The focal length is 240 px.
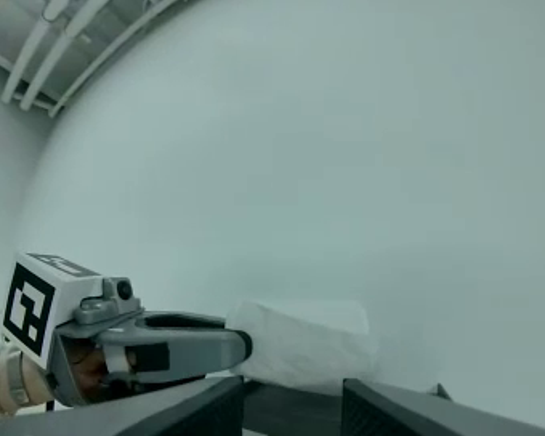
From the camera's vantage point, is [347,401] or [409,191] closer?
[347,401]

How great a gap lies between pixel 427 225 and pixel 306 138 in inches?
6.60

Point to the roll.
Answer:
(310,339)

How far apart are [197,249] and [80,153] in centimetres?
76.7

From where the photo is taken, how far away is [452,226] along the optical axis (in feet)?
0.581

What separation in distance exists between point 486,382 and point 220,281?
0.912 ft

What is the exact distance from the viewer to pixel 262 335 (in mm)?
154

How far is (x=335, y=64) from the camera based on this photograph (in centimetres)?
31.4

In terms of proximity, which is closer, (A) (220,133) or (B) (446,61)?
(B) (446,61)

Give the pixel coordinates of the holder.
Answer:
(289, 411)

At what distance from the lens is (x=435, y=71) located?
24.0 centimetres

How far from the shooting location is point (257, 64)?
39.8 cm

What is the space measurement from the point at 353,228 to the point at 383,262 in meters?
0.043

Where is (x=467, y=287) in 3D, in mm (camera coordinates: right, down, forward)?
(157, 51, 154)

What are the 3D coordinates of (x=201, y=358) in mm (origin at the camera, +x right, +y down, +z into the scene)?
(-49, 90, 140)

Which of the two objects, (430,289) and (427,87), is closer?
(430,289)

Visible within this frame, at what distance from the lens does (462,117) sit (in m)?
0.206

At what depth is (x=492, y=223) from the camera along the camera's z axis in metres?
0.160

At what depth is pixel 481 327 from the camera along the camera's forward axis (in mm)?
136
